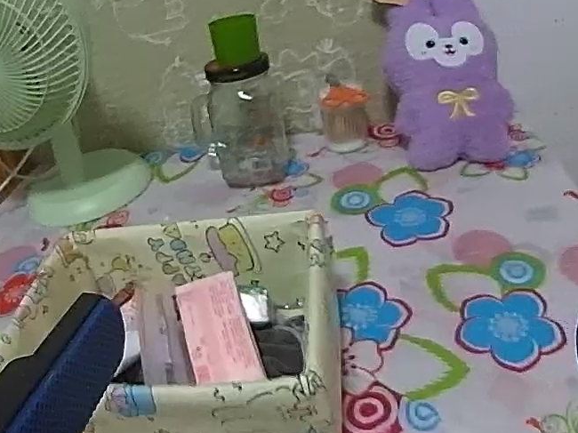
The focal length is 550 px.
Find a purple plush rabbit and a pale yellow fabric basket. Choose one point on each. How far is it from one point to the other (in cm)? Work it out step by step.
Purple plush rabbit: pixel (439, 58), depth ≈ 59.4 cm
Pale yellow fabric basket: pixel (261, 430), depth ≈ 24.2 cm
Gap in the image plane ≈ 27.6 cm
Depth gap = 59.4 − 24.2 = 35.2 cm
Straight-line distance = √(gap in the image plane² + depth gap²) = √(27.6² + 35.2²) = 44.7 cm
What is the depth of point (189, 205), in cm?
58.5
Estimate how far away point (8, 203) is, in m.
0.630
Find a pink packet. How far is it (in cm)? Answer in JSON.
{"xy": [221, 347], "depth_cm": 28.7}
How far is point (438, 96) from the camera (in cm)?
58.4
